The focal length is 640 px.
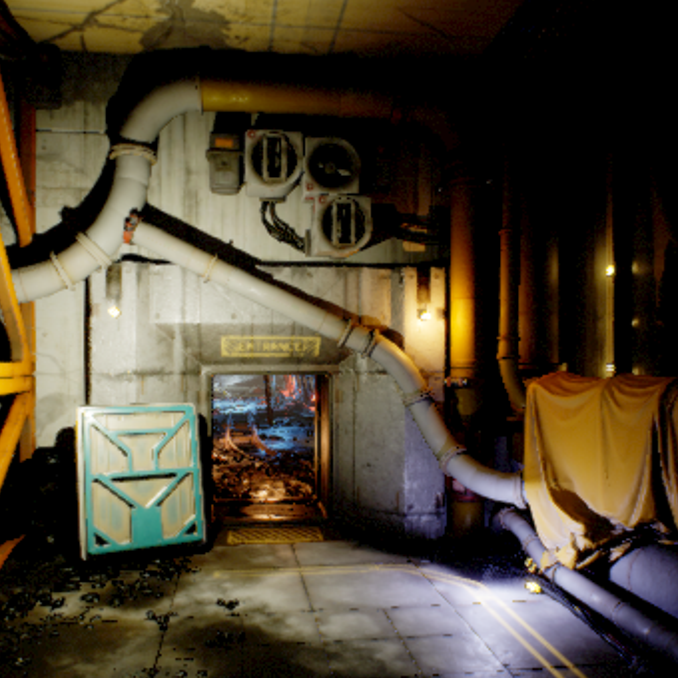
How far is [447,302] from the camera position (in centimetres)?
1013

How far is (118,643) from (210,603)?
47.9 inches

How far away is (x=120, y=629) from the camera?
20.1 ft

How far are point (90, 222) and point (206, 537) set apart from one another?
4.94m

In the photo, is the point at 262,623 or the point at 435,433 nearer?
the point at 262,623

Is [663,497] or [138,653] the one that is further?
[663,497]

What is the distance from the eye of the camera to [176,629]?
6135 millimetres

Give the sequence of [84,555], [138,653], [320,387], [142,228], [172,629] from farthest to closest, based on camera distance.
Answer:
[320,387], [142,228], [84,555], [172,629], [138,653]

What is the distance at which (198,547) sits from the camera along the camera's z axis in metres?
8.91

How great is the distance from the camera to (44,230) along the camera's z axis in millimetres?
9185

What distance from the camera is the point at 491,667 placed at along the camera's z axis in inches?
215

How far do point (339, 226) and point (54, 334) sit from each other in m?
4.44

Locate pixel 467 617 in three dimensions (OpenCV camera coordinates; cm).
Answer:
(132, 289, 654)

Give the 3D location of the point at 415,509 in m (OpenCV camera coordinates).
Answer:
(1.14, 2.56, 9.47)

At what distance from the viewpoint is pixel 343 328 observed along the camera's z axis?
9139 millimetres

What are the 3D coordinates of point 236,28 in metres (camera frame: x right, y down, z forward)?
(-1.40, -4.19, 8.78)

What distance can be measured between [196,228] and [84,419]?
3.24 meters

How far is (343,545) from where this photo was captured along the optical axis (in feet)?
29.8

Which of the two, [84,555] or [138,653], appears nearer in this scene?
[138,653]

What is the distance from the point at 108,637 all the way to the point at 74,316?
4856mm

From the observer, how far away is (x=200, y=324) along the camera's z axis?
921cm

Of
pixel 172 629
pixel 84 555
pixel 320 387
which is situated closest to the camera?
pixel 172 629

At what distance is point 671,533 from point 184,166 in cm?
786
